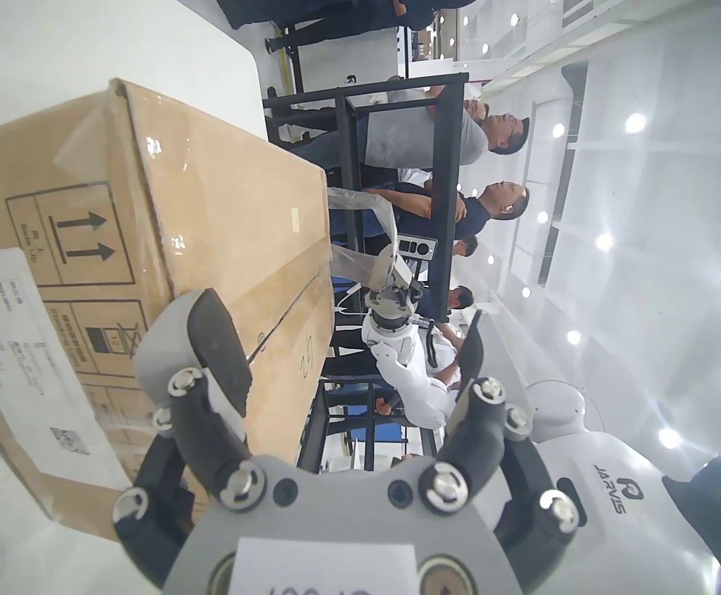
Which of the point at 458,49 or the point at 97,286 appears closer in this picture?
the point at 97,286

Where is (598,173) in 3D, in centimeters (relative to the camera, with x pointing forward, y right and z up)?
(383.3, 385.5, 196.0)

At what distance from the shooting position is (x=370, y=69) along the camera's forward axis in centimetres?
218.7

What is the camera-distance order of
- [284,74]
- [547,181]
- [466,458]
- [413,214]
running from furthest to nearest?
[547,181], [284,74], [413,214], [466,458]

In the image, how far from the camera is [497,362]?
92 mm

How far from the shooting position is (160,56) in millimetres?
272

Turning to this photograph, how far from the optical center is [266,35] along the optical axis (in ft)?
6.108

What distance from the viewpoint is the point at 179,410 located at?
0.237 feet

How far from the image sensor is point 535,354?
4872 mm

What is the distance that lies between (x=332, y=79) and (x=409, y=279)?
2.702 metres

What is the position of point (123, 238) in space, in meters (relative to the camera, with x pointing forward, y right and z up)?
(0.091, -0.078, 0.022)

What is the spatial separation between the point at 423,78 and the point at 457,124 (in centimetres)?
16.2

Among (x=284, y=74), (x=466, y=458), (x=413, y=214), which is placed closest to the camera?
(x=466, y=458)

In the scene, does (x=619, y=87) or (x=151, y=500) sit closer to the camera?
(x=151, y=500)

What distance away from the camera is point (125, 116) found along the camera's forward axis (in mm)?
79

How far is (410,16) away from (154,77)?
2.100 metres

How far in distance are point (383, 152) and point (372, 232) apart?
0.440 m

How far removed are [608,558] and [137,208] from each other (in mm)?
559

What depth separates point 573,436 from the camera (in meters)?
0.438

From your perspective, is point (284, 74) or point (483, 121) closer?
point (483, 121)

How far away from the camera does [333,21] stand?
1.631m

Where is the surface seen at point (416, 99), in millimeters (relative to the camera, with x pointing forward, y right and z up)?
(991, 271, 767)

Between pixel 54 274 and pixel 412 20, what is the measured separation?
7.787 ft
